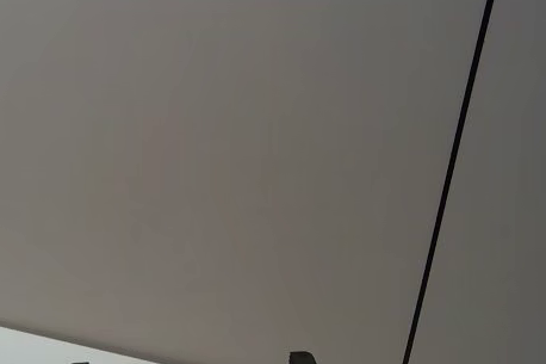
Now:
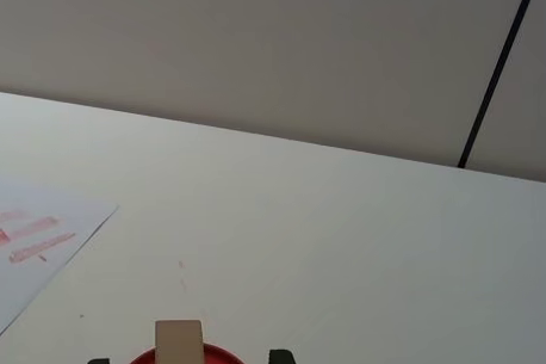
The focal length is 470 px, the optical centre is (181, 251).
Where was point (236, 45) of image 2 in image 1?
[216, 316]
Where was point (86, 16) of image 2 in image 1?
[94, 283]
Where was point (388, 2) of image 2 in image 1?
[327, 301]
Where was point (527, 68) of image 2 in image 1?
[427, 350]
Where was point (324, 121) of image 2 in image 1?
out of view
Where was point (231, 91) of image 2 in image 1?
[211, 346]
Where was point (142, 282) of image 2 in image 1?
out of view
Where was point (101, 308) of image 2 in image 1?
out of view
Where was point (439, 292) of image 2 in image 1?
out of view
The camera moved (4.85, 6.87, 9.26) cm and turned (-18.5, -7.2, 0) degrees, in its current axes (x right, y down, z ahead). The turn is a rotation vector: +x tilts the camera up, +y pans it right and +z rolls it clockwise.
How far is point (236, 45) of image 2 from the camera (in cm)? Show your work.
Same point in image 1: (216, 316)
Lens distortion: small
Without the rotation = (216, 316) rotated by (18.5, 7.2, 0) degrees = (277, 162)
Parallax in y = 162 − 45 = 117 px
Pixels from centre = 162 − 251 = -89 px
Depth = (focal length × move down − pixels from centre × move ahead) / parallax = (470 × 6.87 − (-89) × 9.26) / 117 = (3228.9 − (-824.14)) / 117 = 4053.04 / 117 = 34.6 cm
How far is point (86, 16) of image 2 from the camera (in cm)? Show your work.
Same point in image 1: (94, 283)
Lens distortion: small
Without the rotation = (94, 283) rotated by (18.5, 7.2, 0) degrees = (153, 129)
Parallax in y = 129 − 16 = 113 px
Pixels from centre = 129 − 251 = -122 px
Depth = (focal length × move down − pixels from centre × move ahead) / parallax = (470 × 6.87 − (-122) × 9.26) / 113 = (3228.9 − (-1129.72)) / 113 = 4358.62 / 113 = 38.6 cm
